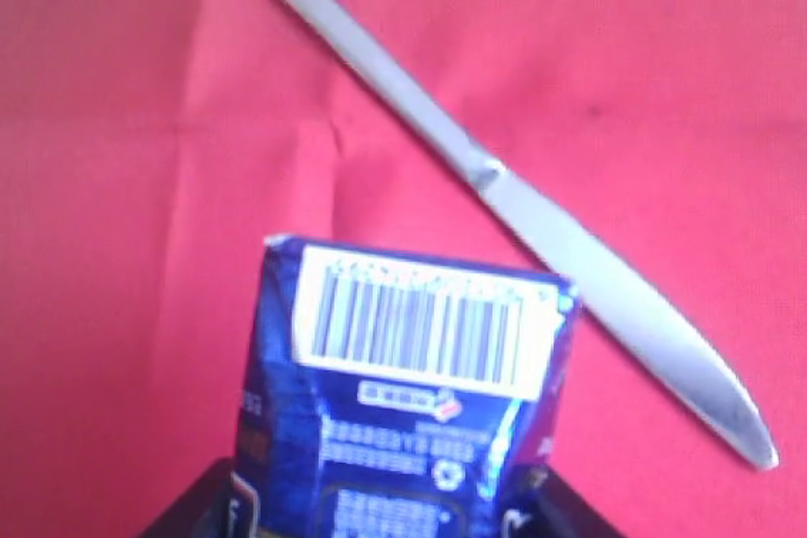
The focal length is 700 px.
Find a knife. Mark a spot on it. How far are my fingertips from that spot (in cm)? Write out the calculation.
Where the fingertips would meet: pixel (370, 500), depth ≈ 12.0 cm
Knife: pixel (628, 306), depth ≈ 19.0 cm
Forward = object depth − fingertip depth = 19.0 − 12.0 = 7.0 cm
Right of the fingertips ≈ 6.9 cm
Down from the fingertips ≈ -3.4 cm
Straight-line distance = √(forward² + right² + down²) = √(7.0² + 6.9² + (-3.4)²) = 10.4 cm
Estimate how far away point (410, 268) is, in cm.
8.9
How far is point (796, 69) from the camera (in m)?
0.19
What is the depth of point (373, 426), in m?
0.09
